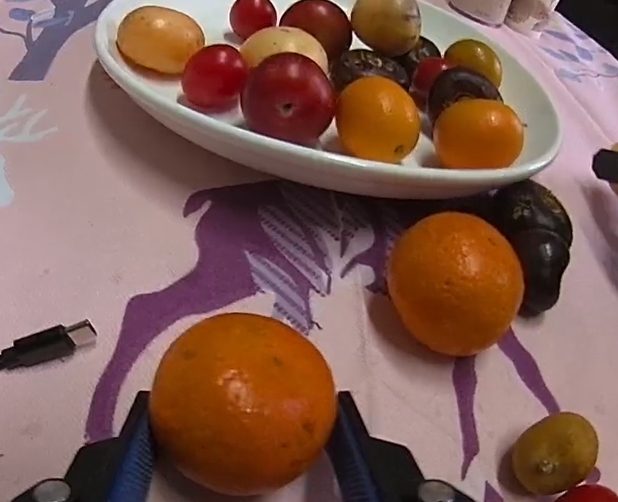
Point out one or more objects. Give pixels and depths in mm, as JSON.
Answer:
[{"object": "heavier orange", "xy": [242, 402], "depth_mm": 91}]

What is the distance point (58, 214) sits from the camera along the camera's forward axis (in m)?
0.158

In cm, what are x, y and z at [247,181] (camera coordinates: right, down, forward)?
(-2.5, -2.9, 19.0)

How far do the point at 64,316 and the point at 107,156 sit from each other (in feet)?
0.266

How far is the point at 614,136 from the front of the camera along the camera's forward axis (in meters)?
0.329

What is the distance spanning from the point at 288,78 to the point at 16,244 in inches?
4.69

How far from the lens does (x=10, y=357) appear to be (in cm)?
11.4

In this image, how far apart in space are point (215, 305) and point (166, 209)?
4.7 cm

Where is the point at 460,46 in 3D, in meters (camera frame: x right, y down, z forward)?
(0.092, -0.120, 0.248)

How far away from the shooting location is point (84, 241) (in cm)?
15.3

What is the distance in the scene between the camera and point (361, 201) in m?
0.197

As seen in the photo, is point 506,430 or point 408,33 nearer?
point 506,430

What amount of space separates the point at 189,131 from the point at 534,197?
5.83 inches

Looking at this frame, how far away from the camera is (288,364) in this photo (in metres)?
0.100

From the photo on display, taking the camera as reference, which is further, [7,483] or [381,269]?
[381,269]

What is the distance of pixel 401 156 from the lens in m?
0.186

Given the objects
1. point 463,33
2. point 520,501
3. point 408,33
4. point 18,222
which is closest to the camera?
point 520,501

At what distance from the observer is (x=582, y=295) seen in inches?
7.63
